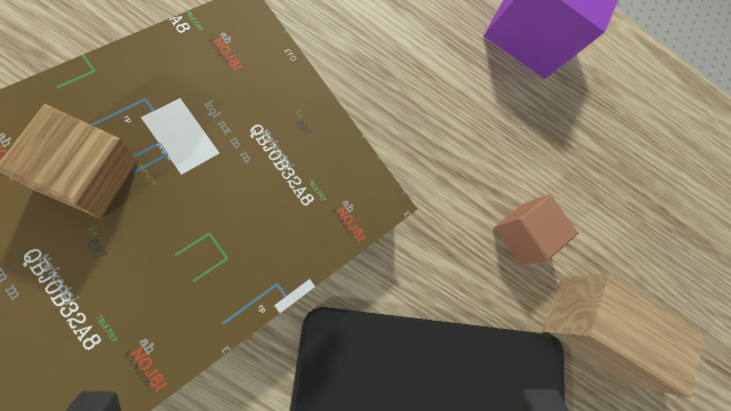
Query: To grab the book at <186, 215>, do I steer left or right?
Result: Left
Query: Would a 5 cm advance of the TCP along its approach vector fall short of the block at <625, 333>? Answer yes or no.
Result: Yes
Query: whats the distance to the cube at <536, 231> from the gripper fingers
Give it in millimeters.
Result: ~177 mm
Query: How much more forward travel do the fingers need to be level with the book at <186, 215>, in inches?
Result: ~3.8 in
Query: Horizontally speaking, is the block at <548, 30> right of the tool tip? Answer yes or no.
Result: Yes
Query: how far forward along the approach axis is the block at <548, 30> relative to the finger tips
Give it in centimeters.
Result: ~21.0 cm
